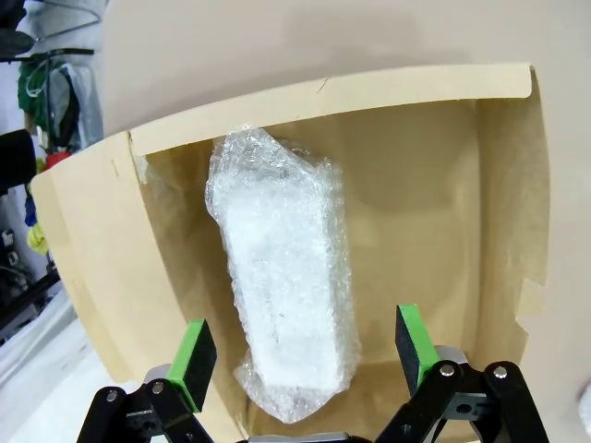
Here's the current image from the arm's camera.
Operator: Of the point at (471, 161) and the wrapped clock located at (282, 277), is the latter farther from the camera? Return a boolean.
Robot: False
Operator: Compute the depth of the point at (581, 326) in camera coordinates.
Robot: 22.0 centimeters.
Operator: Which is the closer of the two, the point at (86, 358) or the point at (366, 205)?
Robot: The point at (366, 205).
